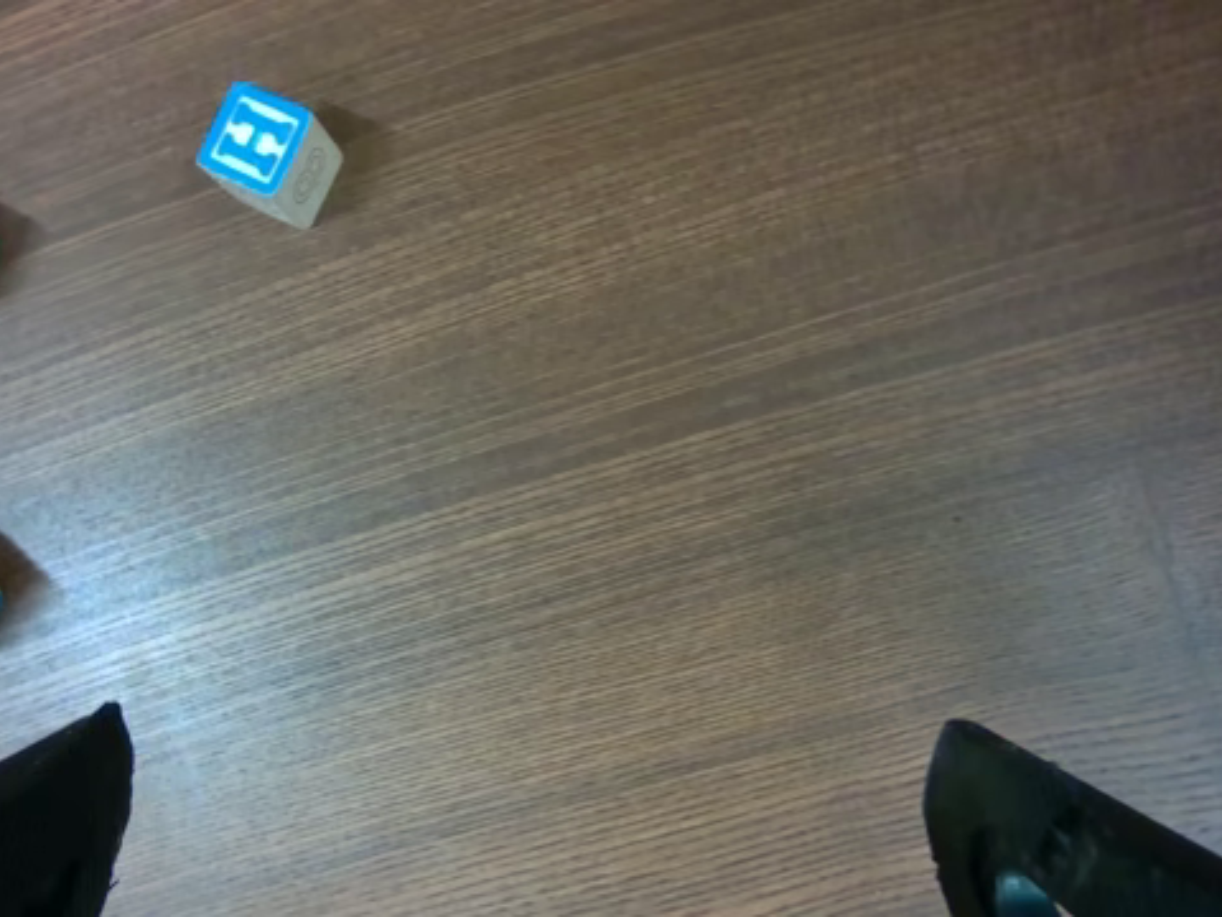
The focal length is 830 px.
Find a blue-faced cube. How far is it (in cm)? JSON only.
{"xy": [268, 154], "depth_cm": 25.9}
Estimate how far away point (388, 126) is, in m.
0.289
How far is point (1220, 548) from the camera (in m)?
0.243
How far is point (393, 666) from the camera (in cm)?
26.8
